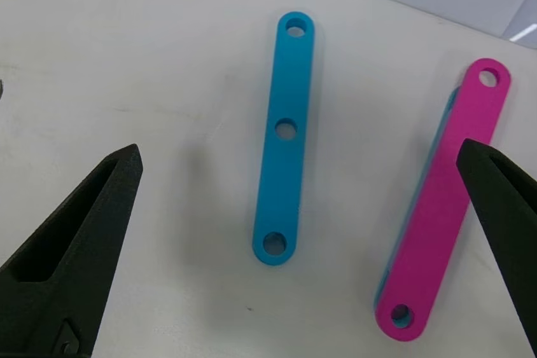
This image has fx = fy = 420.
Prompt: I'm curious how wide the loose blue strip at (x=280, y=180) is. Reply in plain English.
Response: Width-wise, the loose blue strip at (x=280, y=180) comes in at 1.8 centimetres.

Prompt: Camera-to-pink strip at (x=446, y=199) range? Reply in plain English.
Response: From the lens, the pink strip at (x=446, y=199) is about 17.2 centimetres away.

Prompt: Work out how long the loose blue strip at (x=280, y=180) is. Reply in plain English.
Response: Based on the photo, the length of the loose blue strip at (x=280, y=180) is estimated at 11.8 centimetres.

